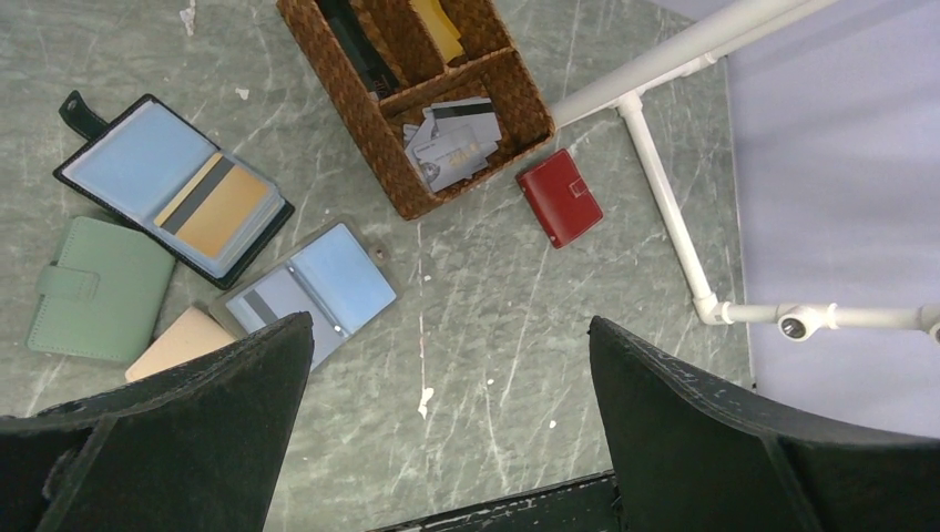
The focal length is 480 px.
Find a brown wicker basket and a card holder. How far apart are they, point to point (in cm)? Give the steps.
Brown wicker basket: pixel (507, 88), depth ≈ 56.4 cm
Card holder: pixel (139, 188), depth ≈ 39.5 cm
Difference across the image ≈ 35.2 cm
Depth difference = 56.4 - 39.5 = 16.9 cm
Total distance = √(difference across the image² + depth difference²) = √(35.2² + 16.9²) = 39.0 cm
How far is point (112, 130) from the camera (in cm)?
39.4
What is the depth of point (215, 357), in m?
0.105
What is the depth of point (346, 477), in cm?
47.1
